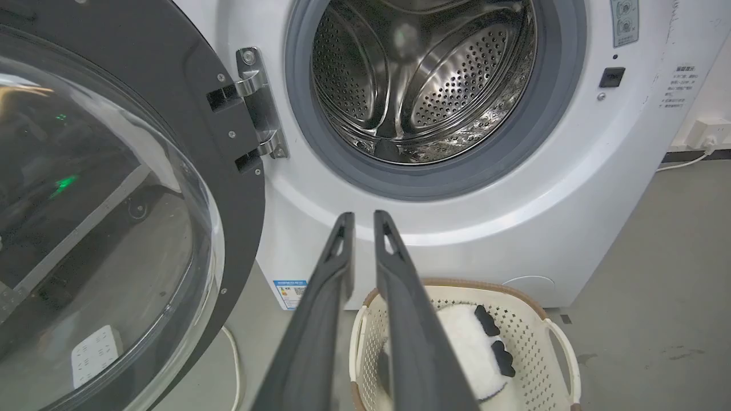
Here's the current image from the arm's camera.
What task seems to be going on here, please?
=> The gripper seems to be moving laundry between the basket and the washing machine.
Range to the spot at (x=182, y=115)? Give it in cm.
=> 25.4cm
What's the depth of the spot at pixel (x=468, y=349) in this frame? Give it in cm.
=> 42.8cm
How long would a straight line from the spot at pixel (x=468, y=349) to the spot at (x=182, y=115) be? Give it in cm.
=> 48.6cm
Depth estimate for the spot at (x=254, y=278), please. Give it in cm.
=> 71.6cm
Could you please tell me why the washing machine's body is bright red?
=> It isn't red; it's white.
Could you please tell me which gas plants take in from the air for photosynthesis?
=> Carbon dioxide.
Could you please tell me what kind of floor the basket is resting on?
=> The basket is resting on a smooth, plain grey floor.
